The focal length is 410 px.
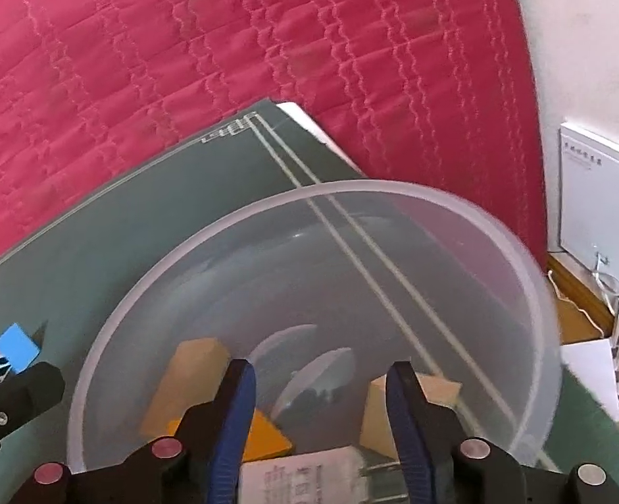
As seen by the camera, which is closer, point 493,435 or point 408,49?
point 493,435

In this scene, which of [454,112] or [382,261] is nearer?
[382,261]

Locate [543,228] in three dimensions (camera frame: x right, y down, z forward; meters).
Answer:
(0.576, -0.061, 0.883)

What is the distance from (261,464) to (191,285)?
0.453 ft

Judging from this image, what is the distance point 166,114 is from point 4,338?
41.2 cm

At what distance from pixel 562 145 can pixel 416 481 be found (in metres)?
0.855

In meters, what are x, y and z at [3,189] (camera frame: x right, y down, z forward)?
(-0.519, -0.111, 0.537)

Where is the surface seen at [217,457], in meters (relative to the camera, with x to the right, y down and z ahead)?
(-0.019, 0.042, 0.075)

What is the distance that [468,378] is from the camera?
0.499ft

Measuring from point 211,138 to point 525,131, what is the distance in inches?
24.46

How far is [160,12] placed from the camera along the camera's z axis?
0.488m

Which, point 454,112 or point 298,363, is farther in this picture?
point 454,112

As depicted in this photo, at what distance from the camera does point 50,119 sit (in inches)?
20.39

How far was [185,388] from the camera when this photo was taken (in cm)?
18.1

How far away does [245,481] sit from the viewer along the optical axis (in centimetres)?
12.7

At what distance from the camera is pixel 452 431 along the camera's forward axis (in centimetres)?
8.0

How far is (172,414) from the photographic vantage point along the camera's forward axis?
0.170 metres

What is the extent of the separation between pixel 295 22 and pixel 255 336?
51.6 cm

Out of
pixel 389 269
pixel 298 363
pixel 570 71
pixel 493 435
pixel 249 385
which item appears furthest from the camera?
pixel 570 71

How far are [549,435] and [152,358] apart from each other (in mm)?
206

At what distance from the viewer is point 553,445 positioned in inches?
4.57

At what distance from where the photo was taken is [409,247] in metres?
0.223

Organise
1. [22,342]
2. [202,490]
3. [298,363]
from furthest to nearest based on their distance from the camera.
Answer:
[22,342] > [298,363] > [202,490]
